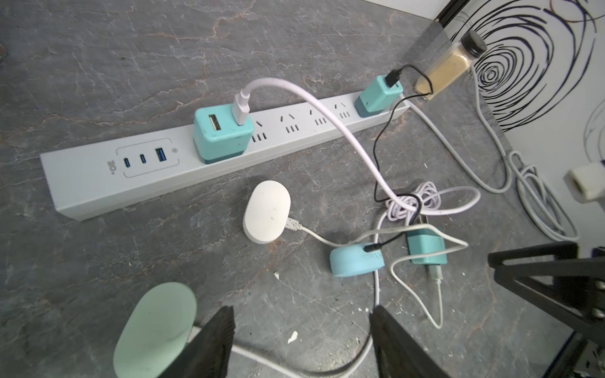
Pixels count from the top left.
- Could you estimate how far the mint case at (153, 329) is from the camera in millimetres?
- 146mm
- Which one's further back, point (450, 364) or point (88, 98)?
- point (450, 364)
- Checking: how far is point (378, 351) from my camera right now in millimetres?
- 83mm
- Check whether the distance from the camera to point (414, 178) is below 400mm.
- yes
- Estimate the camera's range to point (385, 289). Measure in millimetres.
- 252mm
- In this picture, how far from the camera is point (203, 265) in millimetres?
- 190mm
- Depth reading at point (60, 159) in millimetres?
- 153mm
